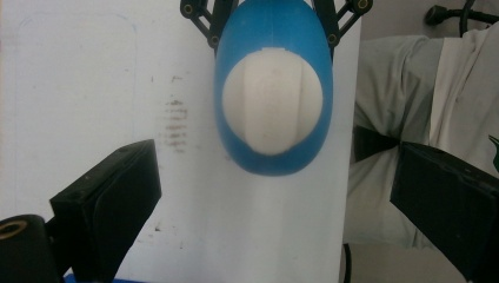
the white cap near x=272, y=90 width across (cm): 3.1
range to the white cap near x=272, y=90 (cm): 7.3
